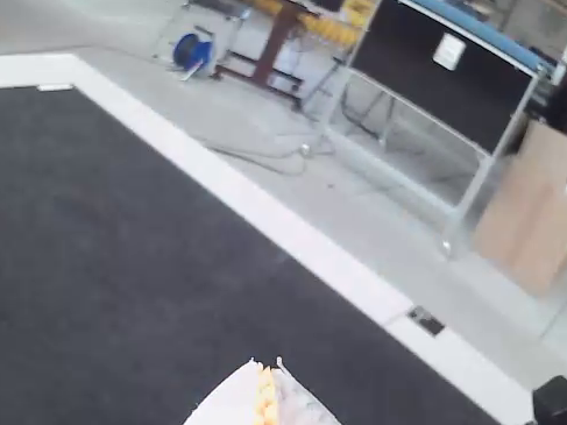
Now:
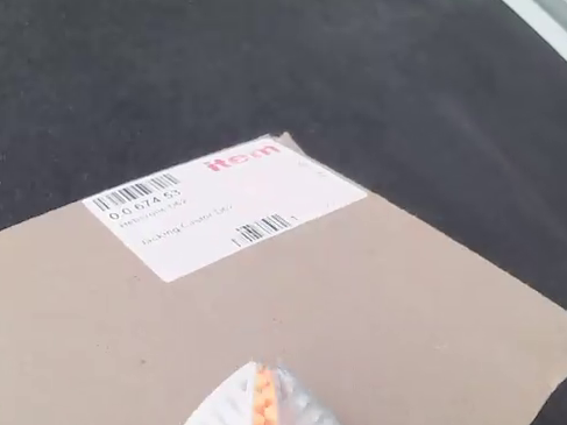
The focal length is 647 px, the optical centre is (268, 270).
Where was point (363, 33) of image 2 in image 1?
[150, 339]
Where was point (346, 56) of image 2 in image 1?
[132, 368]
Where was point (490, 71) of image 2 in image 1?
[272, 351]
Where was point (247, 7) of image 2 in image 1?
[50, 329]
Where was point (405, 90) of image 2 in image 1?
[183, 392]
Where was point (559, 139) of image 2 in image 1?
[338, 403]
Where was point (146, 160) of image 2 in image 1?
out of view
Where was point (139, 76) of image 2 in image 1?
out of view
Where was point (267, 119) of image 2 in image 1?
out of view
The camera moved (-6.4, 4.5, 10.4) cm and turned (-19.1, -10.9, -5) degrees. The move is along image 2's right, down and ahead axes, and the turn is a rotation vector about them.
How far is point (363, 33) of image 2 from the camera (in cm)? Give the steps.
Same point in image 1: (150, 339)
Lens distortion: too large to triangulate
Depth ≈ 44.1 cm
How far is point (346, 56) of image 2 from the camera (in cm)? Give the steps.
Same point in image 1: (132, 368)
Lens distortion: too large to triangulate
Depth ≈ 41.5 cm
